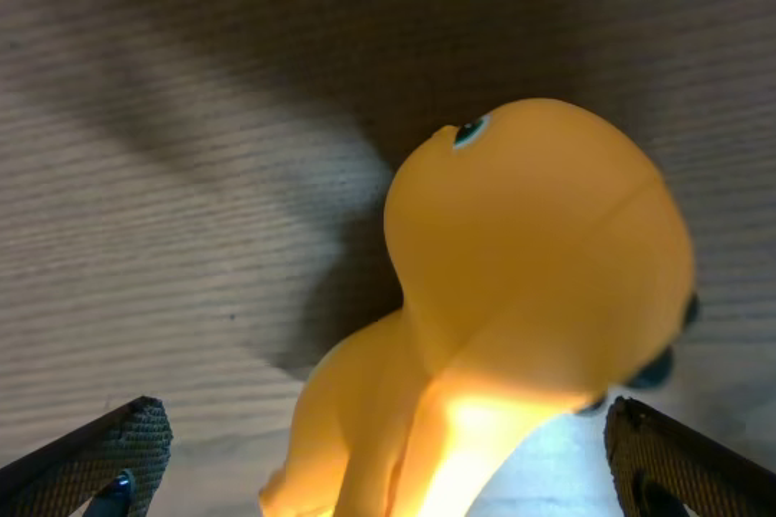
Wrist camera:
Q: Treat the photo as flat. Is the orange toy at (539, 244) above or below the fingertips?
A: Above.
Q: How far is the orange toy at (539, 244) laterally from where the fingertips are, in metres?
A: Right 0.029 m.
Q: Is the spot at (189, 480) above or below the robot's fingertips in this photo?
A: Below.
